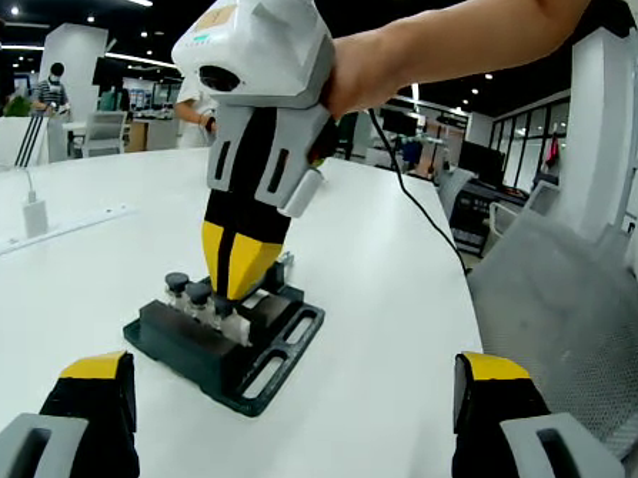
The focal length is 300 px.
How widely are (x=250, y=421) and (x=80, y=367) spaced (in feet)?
0.44

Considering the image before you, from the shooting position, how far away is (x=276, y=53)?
0.13 m

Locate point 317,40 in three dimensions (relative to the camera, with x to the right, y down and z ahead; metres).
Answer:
(0.002, -0.109, 0.141)

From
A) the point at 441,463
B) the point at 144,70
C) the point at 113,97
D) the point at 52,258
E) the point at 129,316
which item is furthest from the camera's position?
the point at 144,70

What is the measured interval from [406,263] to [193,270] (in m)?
0.34

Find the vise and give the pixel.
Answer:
[251,361]

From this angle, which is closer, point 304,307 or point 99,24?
point 304,307

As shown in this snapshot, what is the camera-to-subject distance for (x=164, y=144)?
14.534 feet

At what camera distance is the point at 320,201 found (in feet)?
2.58

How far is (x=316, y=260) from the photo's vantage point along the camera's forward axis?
44.4 cm

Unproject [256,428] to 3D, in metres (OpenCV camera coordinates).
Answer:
(-0.039, 0.127, 0.170)

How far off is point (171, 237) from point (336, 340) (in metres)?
0.29

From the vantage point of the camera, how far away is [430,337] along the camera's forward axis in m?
0.31

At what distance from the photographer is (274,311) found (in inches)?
10.32

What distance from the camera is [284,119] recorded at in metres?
0.17

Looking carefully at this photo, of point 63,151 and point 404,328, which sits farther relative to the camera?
point 63,151

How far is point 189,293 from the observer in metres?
0.20

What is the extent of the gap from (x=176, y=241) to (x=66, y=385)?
365 millimetres
